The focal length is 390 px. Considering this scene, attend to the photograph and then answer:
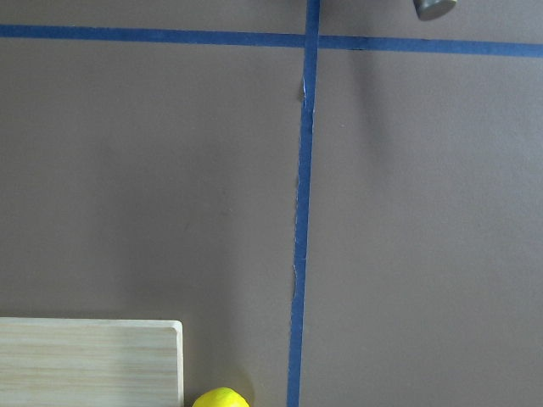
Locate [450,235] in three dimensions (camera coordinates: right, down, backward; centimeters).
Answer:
(14.4, 2.7, -31.8)

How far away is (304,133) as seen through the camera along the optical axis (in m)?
0.32

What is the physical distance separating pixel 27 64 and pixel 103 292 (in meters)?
0.20

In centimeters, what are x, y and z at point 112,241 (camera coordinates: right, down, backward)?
(-13.2, 3.2, -32.3)

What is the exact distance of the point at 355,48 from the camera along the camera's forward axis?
310 millimetres

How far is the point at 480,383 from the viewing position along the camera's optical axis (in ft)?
1.06

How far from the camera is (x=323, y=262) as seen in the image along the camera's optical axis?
0.32 meters

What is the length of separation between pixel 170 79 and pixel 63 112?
92mm

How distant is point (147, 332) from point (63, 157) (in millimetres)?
158

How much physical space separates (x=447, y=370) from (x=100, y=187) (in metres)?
0.32

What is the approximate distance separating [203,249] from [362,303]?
138 millimetres

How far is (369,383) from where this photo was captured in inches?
12.81

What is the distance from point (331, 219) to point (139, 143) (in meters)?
0.17

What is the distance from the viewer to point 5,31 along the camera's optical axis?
315mm

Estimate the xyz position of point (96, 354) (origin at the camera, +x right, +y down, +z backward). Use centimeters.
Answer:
(-14.1, 12.2, -31.4)

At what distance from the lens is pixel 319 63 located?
1.022 feet

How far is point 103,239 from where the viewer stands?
323 mm

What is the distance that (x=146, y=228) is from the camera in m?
0.32
